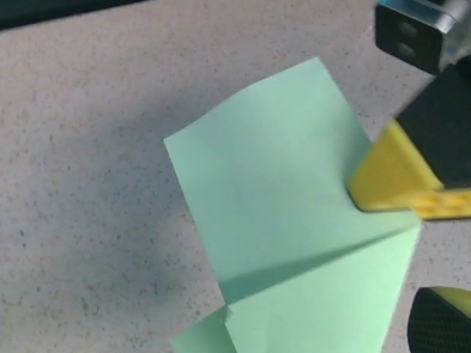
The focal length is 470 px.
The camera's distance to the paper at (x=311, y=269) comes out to 19 cm.
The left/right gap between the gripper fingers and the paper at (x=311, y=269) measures 5 cm to the right.
